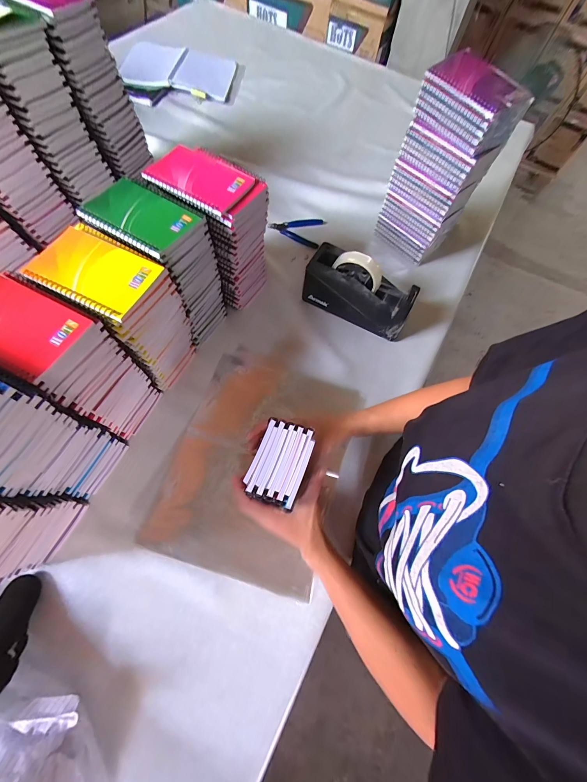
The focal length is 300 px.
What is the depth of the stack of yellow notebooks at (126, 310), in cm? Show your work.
Edge pixels: (51, 242), (191, 358)
True span ≈ 26.4 cm
Span in pixels = √((191 - 51)² + (358 - 242)²) = 182 px
Distance = focal length · true span / span in pixels = 300 · 26.4 / 182 = 43.5 cm
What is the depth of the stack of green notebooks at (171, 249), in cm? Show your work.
Edge pixels: (105, 189), (224, 318)
True span ≈ 27.6 cm
Span in pixels = √((224 - 105)² + (318 - 189)²) = 176 px
Distance = focal length · true span / span in pixels = 300 · 27.6 / 176 = 47.0 cm
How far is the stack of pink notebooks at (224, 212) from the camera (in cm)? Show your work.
Edge pixels: (173, 149), (263, 286)
True span ≈ 28.1 cm
Span in pixels = √((263 - 173)² + (286 - 149)²) = 164 px
Distance = focal length · true span / span in pixels = 300 · 28.1 / 164 = 51.4 cm
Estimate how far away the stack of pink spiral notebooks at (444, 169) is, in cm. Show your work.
Edge pixels: (494, 66), (382, 241)
True span ≈ 38.2 cm
Span in pixels = √((494 - 382)² + (241 - 66)²) = 208 px
Distance = focal length · true span / span in pixels = 300 · 38.2 / 208 = 55.1 cm
